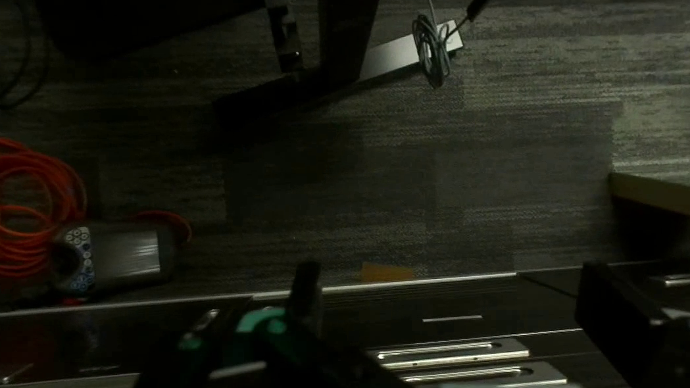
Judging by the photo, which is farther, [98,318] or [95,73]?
[95,73]

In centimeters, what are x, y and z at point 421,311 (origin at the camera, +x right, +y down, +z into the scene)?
(12.9, 19.8, 80.1)

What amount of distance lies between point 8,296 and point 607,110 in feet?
4.959

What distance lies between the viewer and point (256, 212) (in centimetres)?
118.0

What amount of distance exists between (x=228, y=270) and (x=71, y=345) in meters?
0.487

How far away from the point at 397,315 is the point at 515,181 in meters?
0.594

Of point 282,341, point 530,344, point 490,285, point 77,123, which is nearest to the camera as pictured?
point 282,341

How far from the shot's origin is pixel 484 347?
594mm

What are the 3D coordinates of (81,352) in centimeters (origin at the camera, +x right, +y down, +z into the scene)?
(-35.4, 21.4, 65.5)

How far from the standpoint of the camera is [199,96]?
3.861 ft

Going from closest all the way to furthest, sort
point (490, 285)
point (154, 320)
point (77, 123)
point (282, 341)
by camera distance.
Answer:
1. point (282, 341)
2. point (154, 320)
3. point (490, 285)
4. point (77, 123)

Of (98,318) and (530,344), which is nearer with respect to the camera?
(530,344)

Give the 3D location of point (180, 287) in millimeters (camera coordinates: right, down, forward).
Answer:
(-398, 229, 1178)

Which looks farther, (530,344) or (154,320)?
(154,320)

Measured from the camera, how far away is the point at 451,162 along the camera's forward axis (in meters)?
1.201

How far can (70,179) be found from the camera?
115.4 centimetres

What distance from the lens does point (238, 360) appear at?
0.365 ft

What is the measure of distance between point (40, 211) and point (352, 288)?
750 mm

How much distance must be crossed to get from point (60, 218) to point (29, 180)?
0.377 ft

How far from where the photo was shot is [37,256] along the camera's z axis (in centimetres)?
111.5

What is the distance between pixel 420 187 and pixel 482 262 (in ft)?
0.813

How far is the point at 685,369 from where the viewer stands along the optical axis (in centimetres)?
8.9

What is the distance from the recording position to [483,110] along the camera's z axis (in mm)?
1206
